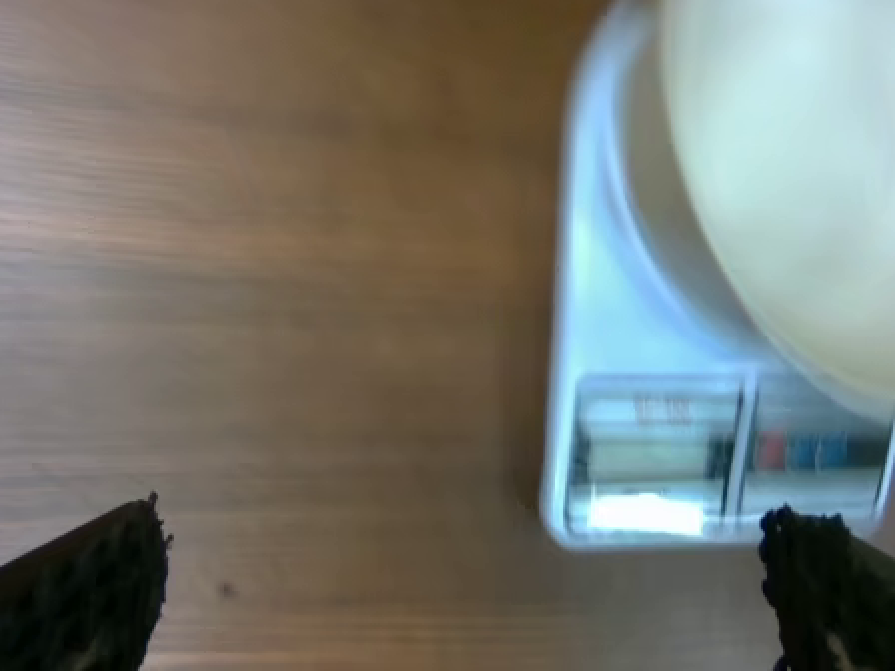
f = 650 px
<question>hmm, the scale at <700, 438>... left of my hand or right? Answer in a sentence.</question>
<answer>From the hand's current position, the scale at <700, 438> is to the right.</answer>
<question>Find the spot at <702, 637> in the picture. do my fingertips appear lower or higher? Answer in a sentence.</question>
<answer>The fingertips are higher in the picture.</answer>
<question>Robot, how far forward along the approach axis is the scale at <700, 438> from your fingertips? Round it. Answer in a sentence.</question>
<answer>The forward distance from the fingertips along the gripper's pointing direction to the scale at <700, 438> is 5 inches.</answer>
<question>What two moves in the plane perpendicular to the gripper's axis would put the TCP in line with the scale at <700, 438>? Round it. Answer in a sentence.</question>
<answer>In the gripper's own frame, pointing the fingers straight at the scale at <700, 438> calls for a shift of 3 inches to the right and 3 inches down.</answer>
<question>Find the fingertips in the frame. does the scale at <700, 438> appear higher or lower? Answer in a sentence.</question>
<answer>The scale at <700, 438> is higher in the frame.</answer>
